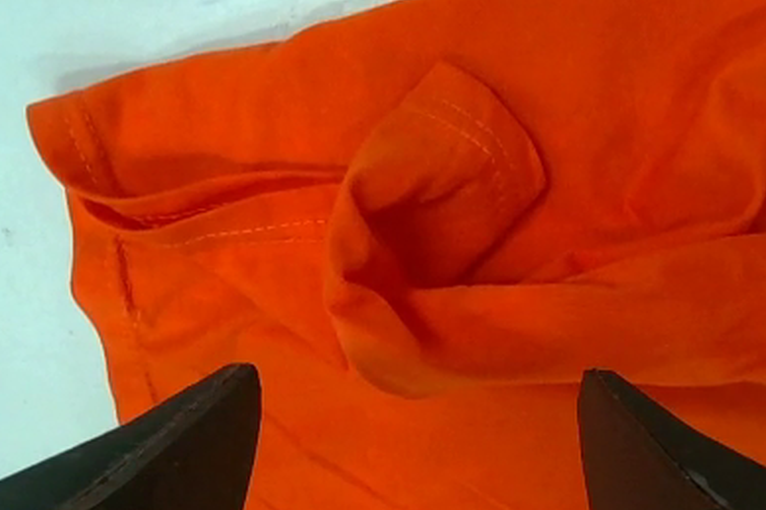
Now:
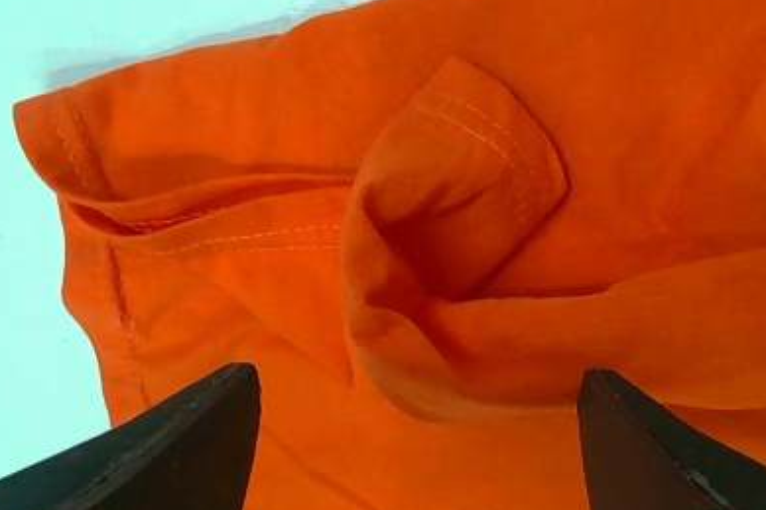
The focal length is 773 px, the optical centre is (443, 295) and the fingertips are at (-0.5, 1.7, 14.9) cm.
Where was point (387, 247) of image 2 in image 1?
[372, 236]
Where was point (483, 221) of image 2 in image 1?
[465, 212]
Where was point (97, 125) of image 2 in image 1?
[107, 125]
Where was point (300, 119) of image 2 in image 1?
[299, 119]
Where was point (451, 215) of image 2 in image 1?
[435, 207]
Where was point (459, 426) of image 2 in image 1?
[446, 406]
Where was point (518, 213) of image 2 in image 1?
[499, 205]
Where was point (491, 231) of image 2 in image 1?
[473, 221]
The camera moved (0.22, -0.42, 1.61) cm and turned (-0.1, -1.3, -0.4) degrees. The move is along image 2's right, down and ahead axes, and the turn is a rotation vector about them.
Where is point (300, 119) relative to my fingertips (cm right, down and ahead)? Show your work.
Match in image 1: (299, 119)
Lens distortion: small
Without the rotation = (299, 119) rotated by (0.1, 1.3, 0.4) degrees = (318, 117)
Shift in x = 318 − 300 = 18 px
Pixels from centre = 318 − 443 = -125 px
Depth = (focal length × move right − pixels from centre × move ahead) / shift = (773 × 0.22 − (-125) × 1.61) / 18 = (170.06 − (-201.25)) / 18 = 371.31 / 18 = 20.6 cm
Right of the camera = (x − centre x) × depth / focal length = (300 − 443) × 20.6 / 773 = -3.8 cm
Down from the camera = (y − centre y) × depth / focal length = (119 − 295) × 20.6 / 773 = -4.7 cm
Offset = (right, down, depth) − fingertips = (-3.8, -4.7, 20.6) − (-0.5, 1.7, 14.9) = (-3.3, -6.4, 5.7) cm
Between the fingers? no
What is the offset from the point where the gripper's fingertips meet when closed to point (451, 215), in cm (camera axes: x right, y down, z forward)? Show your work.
Match in image 1: (435, 207)
Lens distortion: small
Without the rotation = (435, 207) rotated by (0.1, 1.3, 0.4) degrees = (453, 206)
Shift in y = 206 − 215 = -9 px, too small to triangulate
Depth ≈ 19.9 cm
Right of the camera = (x − centre x) × depth / focal length = (451 − 443) × 19.9 / 773 = 0.2 cm
Down from the camera = (y − centre y) × depth / focal length = (215 − 295) × 19.9 / 773 = -2.1 cm
Offset = (right, down, depth) − fingertips = (0.2, -2.1, 19.9) − (-0.5, 1.7, 14.9) = (0.7, -3.8, 5.0) cm
Between the fingers? no
